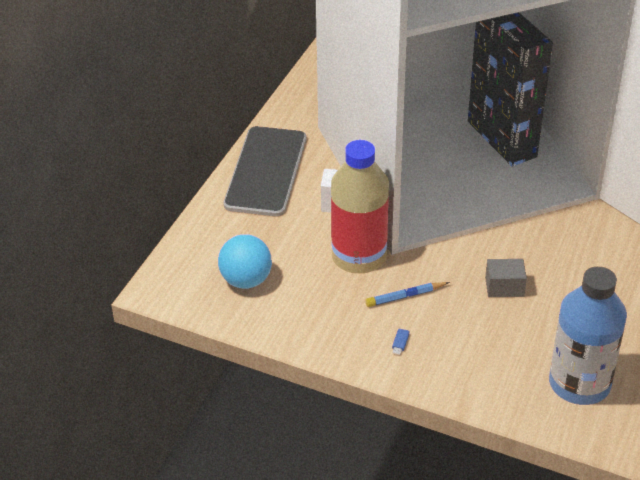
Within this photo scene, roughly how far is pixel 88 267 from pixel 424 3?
2.402 feet

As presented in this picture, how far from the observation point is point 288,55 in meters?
2.25

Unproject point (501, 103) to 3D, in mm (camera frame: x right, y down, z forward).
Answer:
(205, -154, 1471)

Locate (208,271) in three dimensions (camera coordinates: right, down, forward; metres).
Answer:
(-0.119, 0.034, 1.396)

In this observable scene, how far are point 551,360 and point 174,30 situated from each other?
0.81 metres

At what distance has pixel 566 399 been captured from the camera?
4.136 feet

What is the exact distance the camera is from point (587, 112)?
143.4cm

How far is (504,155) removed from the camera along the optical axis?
1506mm

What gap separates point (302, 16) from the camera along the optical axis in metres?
2.26

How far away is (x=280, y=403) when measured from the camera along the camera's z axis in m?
2.33

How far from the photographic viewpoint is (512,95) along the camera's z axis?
1.44 m

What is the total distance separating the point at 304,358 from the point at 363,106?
275 millimetres

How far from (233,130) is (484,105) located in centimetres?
69.6

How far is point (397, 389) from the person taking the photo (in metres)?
1.27

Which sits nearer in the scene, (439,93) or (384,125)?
(384,125)

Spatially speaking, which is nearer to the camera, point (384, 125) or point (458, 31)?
point (384, 125)

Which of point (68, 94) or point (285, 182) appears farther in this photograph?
point (68, 94)
